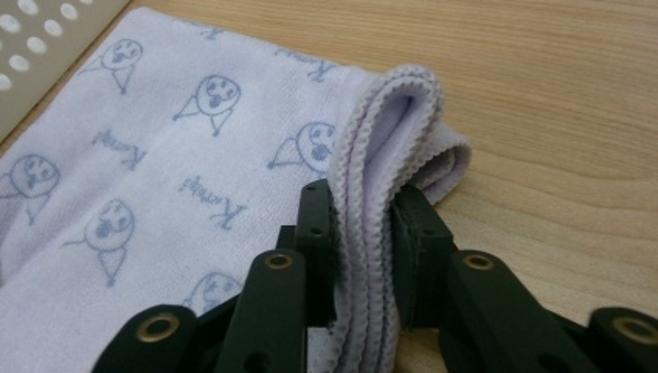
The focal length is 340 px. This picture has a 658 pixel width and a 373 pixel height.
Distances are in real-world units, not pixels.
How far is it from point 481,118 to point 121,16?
9.95 inches

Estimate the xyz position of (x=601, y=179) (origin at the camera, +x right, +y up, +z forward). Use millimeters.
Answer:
(86, 2, 105)

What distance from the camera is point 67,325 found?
10.8cm

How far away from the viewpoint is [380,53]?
15.4 centimetres

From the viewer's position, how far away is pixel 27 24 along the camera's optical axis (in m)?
0.199

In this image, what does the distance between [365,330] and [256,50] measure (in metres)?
0.106

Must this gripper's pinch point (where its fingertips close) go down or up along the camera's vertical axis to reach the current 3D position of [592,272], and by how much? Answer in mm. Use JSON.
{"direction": "down", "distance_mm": 18}

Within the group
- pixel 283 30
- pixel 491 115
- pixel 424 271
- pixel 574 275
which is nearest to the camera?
pixel 424 271

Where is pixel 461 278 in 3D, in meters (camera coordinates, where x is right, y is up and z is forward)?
(0.024, -0.017, 0.061)

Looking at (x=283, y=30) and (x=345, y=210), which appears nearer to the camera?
(x=345, y=210)

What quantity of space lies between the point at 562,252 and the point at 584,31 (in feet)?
0.295

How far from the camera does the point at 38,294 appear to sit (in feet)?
0.377

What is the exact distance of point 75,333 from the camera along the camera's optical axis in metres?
0.106

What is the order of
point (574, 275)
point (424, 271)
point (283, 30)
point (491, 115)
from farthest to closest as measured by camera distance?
point (283, 30), point (491, 115), point (574, 275), point (424, 271)

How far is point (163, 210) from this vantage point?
0.359 feet

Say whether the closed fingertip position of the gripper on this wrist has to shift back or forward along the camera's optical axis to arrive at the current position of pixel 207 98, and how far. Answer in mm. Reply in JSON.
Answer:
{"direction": "forward", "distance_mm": 19}

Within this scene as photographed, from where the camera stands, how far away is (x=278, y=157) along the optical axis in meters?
0.112

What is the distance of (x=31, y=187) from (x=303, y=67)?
110mm

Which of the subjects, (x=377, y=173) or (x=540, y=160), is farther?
(x=540, y=160)

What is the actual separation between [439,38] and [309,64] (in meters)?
0.066

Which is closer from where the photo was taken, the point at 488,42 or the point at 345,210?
the point at 345,210

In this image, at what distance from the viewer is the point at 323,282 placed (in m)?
0.070

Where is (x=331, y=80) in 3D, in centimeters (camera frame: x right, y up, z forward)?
(0.1, 3.4, 10.7)

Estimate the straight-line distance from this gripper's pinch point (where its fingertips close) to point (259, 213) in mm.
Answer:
33

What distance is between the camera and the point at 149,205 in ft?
0.371

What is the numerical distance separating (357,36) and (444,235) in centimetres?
12.6

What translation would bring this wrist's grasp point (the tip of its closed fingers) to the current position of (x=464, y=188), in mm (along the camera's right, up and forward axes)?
(37, 6, 2)
